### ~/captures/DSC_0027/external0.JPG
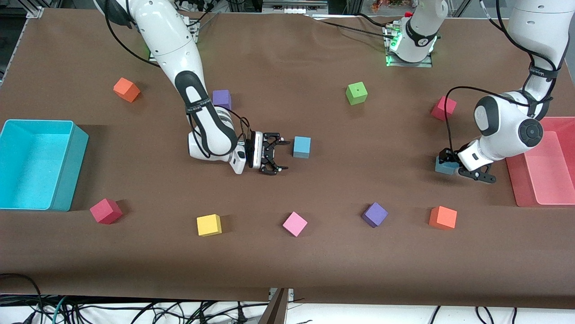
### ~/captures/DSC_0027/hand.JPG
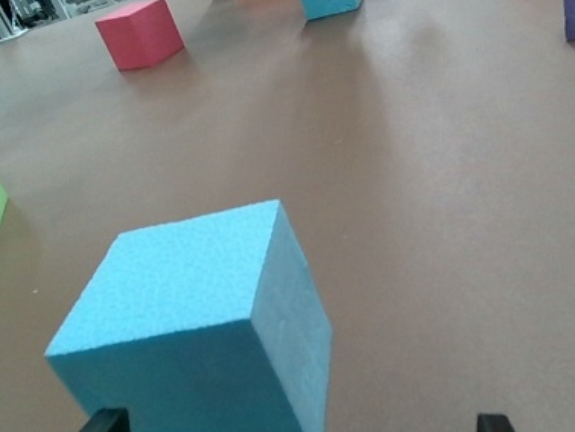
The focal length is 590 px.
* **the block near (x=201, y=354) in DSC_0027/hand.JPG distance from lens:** 157 mm
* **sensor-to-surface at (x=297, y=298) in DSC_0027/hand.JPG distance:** 191 mm
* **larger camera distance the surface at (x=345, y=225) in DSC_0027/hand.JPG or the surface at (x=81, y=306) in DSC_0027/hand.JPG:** The surface at (x=345, y=225) in DSC_0027/hand.JPG
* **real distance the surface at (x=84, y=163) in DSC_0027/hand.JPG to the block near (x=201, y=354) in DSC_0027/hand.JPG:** 368 mm
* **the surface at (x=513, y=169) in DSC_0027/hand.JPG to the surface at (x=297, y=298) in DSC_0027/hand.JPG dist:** 150 mm
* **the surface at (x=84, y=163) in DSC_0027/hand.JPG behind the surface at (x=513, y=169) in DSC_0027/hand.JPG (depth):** 206 mm
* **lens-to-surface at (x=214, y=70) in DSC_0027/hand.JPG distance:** 598 mm
